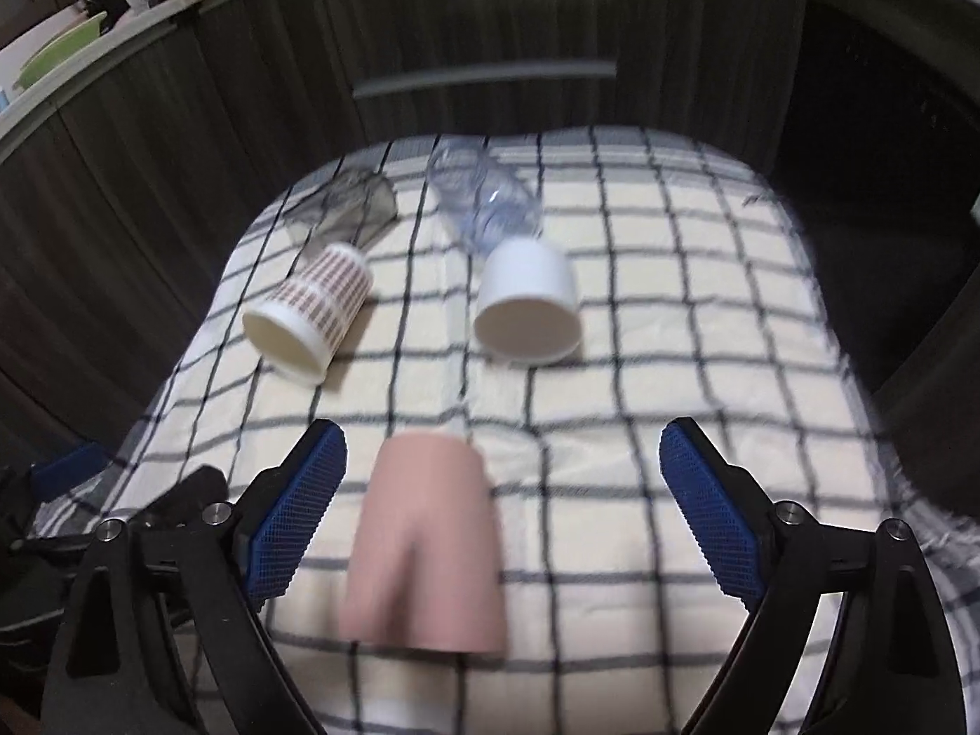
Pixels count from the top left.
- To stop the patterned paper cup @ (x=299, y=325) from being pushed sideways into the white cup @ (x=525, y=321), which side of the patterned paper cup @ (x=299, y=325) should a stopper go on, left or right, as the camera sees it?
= right
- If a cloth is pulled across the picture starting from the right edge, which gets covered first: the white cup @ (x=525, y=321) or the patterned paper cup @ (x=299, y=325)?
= the white cup
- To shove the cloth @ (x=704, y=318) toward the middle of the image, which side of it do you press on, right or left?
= right
